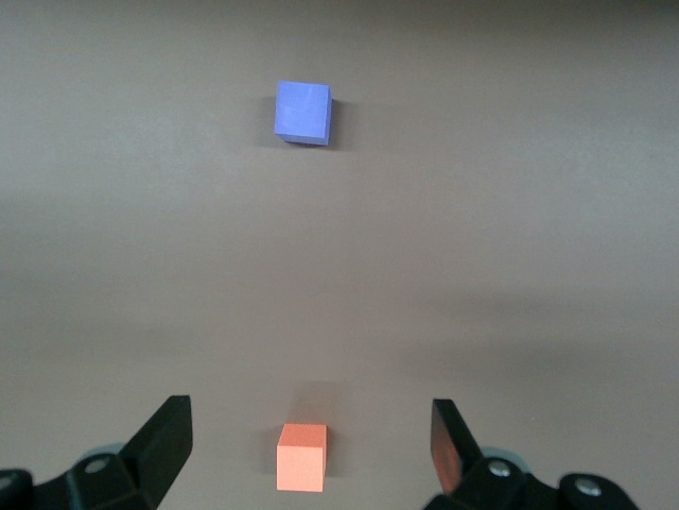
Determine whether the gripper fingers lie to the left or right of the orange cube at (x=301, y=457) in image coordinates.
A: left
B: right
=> B
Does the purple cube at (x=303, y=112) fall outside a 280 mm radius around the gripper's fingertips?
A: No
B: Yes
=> B
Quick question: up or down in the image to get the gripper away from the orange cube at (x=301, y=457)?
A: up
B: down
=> A
